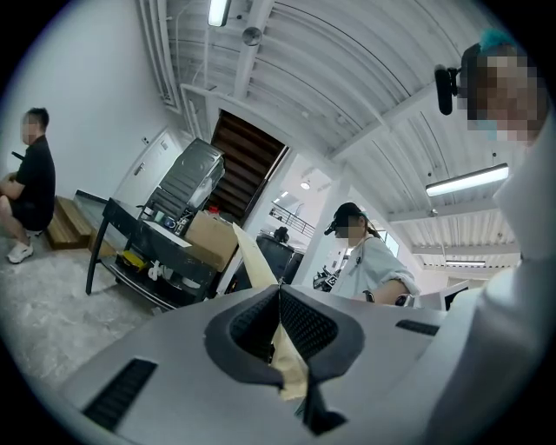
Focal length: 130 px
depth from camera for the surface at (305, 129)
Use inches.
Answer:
about 65.5 inches
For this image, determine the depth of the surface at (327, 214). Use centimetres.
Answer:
about 175.1 centimetres
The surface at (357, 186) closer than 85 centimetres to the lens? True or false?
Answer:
false
